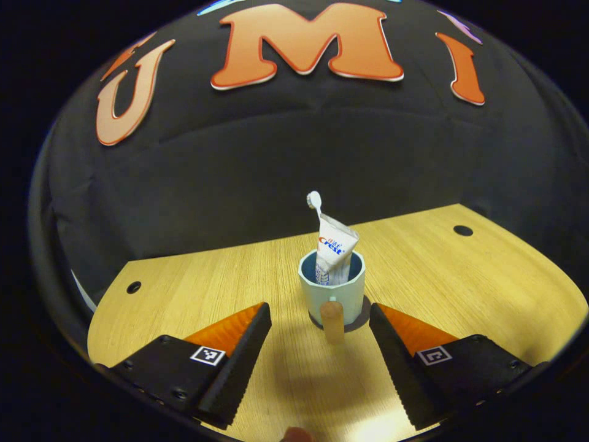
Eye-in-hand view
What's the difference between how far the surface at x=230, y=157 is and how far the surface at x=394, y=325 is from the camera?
213 mm behind.
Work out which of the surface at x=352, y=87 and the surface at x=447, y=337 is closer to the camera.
The surface at x=447, y=337.
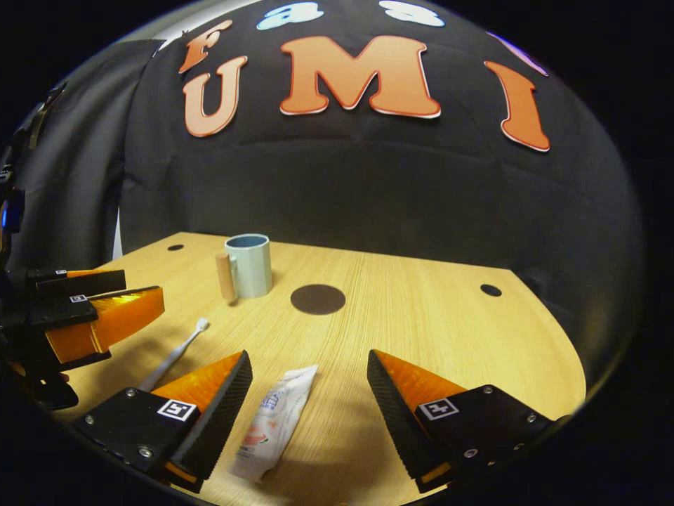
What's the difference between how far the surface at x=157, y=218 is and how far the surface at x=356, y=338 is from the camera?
346 mm behind.
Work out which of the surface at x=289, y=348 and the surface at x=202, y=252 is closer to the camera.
The surface at x=289, y=348.
